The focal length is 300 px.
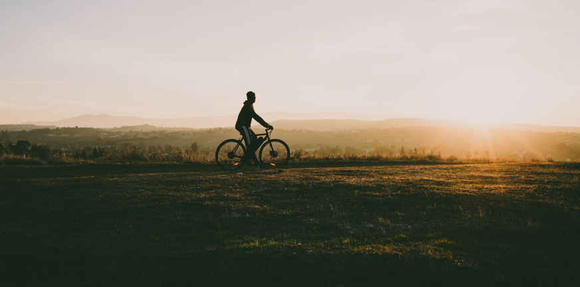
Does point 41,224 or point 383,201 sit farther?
point 383,201

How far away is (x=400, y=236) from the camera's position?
149 inches

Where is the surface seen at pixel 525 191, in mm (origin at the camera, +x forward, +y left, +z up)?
(5941, -4704, -965)

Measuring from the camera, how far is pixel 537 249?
3408mm

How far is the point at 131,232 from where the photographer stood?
3953mm

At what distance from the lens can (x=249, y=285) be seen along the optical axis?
2699 mm

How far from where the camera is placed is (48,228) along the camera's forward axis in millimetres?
4051

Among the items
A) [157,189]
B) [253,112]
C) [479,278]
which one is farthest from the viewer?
[253,112]

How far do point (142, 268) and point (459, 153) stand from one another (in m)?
67.2

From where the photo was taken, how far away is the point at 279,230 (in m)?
4.06

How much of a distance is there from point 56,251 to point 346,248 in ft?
10.8

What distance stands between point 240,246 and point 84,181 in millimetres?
6341

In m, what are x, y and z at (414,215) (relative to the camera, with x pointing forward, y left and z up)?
(4.67, -1.95, -1.13)

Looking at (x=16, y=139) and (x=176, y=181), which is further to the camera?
(x=16, y=139)

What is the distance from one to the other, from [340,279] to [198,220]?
97.7 inches

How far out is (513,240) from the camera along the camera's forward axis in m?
3.66

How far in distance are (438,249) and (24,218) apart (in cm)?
574

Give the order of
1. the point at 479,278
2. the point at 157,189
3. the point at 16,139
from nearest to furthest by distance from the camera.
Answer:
the point at 479,278 → the point at 157,189 → the point at 16,139

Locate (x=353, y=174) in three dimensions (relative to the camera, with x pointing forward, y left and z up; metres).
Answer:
(8.84, -1.89, -0.92)

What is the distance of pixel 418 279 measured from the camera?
9.05 ft

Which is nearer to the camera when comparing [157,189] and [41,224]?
[41,224]

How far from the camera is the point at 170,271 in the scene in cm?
293

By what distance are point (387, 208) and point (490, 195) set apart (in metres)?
2.24
